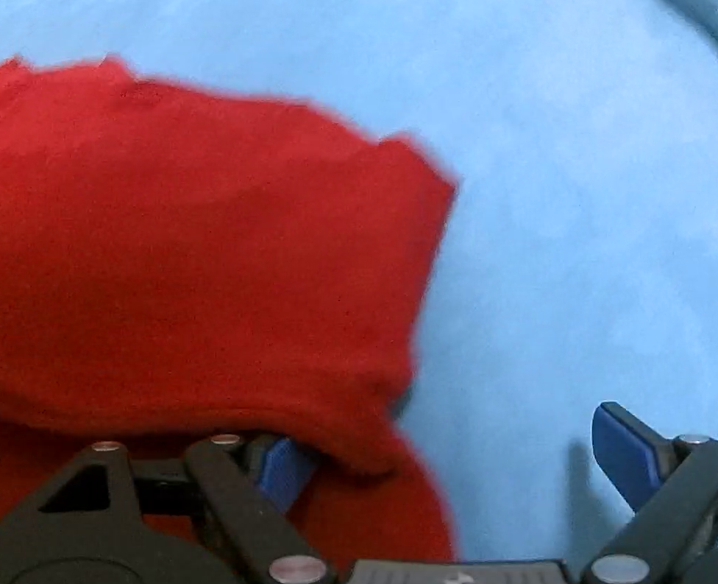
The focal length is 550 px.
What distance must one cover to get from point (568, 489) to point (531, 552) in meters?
0.027

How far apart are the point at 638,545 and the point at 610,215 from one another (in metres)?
0.236

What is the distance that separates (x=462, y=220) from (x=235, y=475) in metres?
0.179

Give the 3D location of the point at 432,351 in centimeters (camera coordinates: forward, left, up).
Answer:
(19.2, -2.6, -2.1)

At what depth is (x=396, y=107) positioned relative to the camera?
0.299 metres

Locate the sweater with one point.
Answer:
(141, 255)

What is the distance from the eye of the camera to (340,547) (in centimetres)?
12.5

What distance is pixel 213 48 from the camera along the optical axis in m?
0.324

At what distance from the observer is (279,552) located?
0.065 m

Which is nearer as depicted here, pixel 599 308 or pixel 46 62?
pixel 599 308

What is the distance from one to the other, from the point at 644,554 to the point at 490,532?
3.99 inches

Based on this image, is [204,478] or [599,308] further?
[599,308]

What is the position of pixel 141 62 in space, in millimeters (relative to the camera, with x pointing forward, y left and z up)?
(303, 141, 140)

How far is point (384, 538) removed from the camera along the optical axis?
12.5 cm

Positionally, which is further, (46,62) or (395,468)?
(46,62)

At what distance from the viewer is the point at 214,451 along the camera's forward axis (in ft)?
0.313

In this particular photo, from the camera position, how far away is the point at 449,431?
171 millimetres

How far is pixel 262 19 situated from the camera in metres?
0.361
